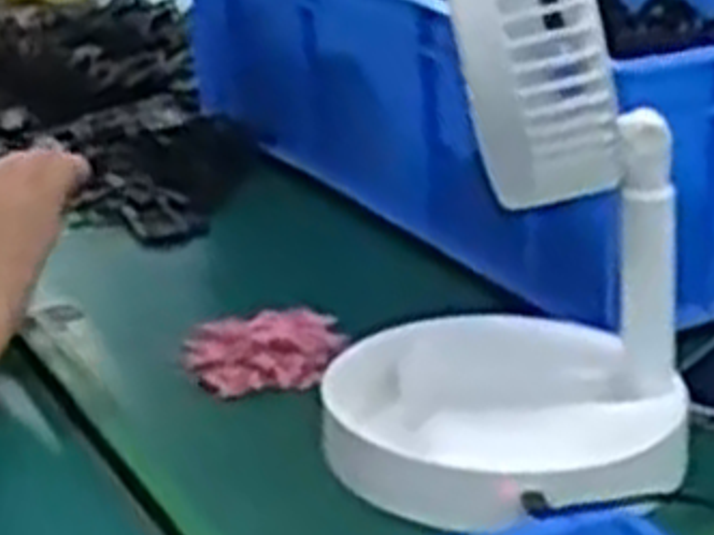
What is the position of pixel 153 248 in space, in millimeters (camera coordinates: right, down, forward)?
(-125, -12, 1045)

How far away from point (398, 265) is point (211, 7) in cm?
22.9

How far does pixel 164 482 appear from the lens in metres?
0.87

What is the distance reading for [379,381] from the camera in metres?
0.81

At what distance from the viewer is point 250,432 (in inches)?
33.46

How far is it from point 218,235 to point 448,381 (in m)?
0.30

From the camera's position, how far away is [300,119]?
112.9 centimetres

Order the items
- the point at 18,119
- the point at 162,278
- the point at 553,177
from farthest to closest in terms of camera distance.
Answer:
the point at 18,119
the point at 162,278
the point at 553,177

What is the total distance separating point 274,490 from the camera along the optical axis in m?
0.85

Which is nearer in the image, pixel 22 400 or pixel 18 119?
pixel 22 400

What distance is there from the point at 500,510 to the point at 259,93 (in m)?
0.48

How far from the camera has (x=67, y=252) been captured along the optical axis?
1.02 metres

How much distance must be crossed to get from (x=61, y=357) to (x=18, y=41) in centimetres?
51.1

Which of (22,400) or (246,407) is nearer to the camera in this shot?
(246,407)

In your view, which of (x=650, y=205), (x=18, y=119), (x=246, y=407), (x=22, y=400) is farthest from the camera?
(x=18, y=119)

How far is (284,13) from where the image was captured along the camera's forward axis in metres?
1.04

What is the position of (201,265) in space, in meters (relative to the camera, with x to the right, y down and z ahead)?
(-0.097, -0.001, 1.067)

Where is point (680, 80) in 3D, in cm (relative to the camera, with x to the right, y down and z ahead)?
(14.8, -8.7, 80.6)

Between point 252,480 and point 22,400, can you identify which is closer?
point 252,480

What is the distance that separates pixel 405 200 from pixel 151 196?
15.9 cm

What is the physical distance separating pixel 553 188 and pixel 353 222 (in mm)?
453

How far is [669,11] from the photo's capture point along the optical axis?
3.873ft

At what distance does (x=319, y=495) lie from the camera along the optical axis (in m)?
0.84
